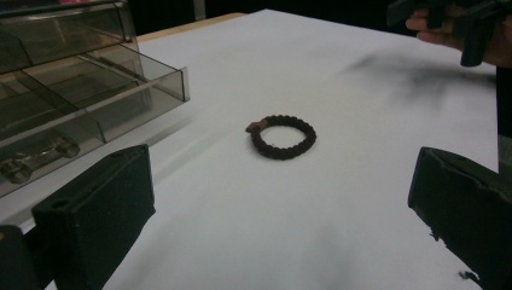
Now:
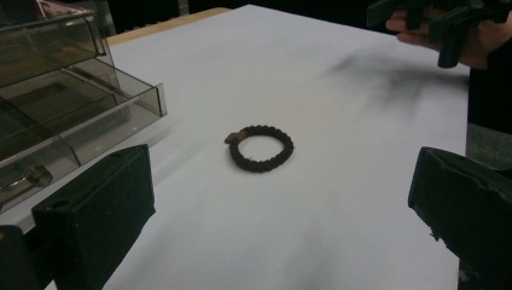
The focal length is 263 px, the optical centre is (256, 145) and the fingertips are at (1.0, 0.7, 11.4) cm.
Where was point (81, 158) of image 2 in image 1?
[106, 136]
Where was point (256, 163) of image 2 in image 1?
[279, 150]
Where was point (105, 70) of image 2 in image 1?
[130, 57]
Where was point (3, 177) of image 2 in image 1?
[31, 146]
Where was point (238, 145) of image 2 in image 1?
[260, 133]
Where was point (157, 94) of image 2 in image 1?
[181, 78]
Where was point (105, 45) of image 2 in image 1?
[132, 32]
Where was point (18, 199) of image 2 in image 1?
[47, 169]
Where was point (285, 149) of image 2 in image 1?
[308, 137]
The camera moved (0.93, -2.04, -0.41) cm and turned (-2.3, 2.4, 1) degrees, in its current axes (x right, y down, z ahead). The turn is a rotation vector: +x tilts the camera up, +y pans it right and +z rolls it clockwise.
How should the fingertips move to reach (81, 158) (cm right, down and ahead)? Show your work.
Match in image 1: (106, 136)
Lens distortion: small
With the camera's turn undone = (106, 136) rotated by (2.3, -2.4, -1) degrees = (90, 128)
Shift in y = 128 − 158 = -30 px
Pixels from centre = 128 − 145 = -17 px
Depth = (focal length × move down − pixels from centre × move ahead) ÷ shift = (263 × (-2.04) − (-17) × (-0.41)) ÷ (-30) = (-536.52 − 6.97) ÷ (-30) = -543.49 ÷ (-30) = 18.1 cm
Right of the camera = (x − centre x) × depth ÷ focal length = (81 − 256) × 18.1 ÷ 263 = -12.0 cm
Down from the camera = (y − centre y) × depth ÷ focal length = (158 − 145) × 18.1 ÷ 263 = 0.9 cm
From the fingertips = (right, down, depth) − fingertips = (-12.0, 0.9, 18.1) − (1.0, 0.7, 11.4) = (-13.0, 0.2, 6.7) cm
Between the fingers? no
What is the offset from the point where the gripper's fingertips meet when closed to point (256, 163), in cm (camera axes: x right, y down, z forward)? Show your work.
Match in image 1: (279, 150)
Lens distortion: small
With the camera's turn undone = (279, 150) rotated by (2.3, -2.4, -1) degrees = (268, 139)
Shift in y = 139 − 163 = -24 px
Pixels from centre = 139 − 145 = -6 px
Depth = (focal length × move down − pixels from centre × move ahead) ÷ shift = (263 × (-2.04) − (-6) × (-0.41)) ÷ (-24) = (-536.52 − 2.46) ÷ (-24) = -538.98 ÷ (-24) = 22.5 cm
Right of the camera = (x − centre x) × depth ÷ focal length = (256 − 256) × 22.5 ÷ 263 = 0.0 cm
Down from the camera = (y − centre y) × depth ÷ focal length = (163 − 145) × 22.5 ÷ 263 = 1.5 cm
From the fingertips = (right, down, depth) − fingertips = (0.0, 1.5, 22.5) − (1.0, 0.7, 11.4) = (-1.0, 0.8, 11.1) cm
Between the fingers? no
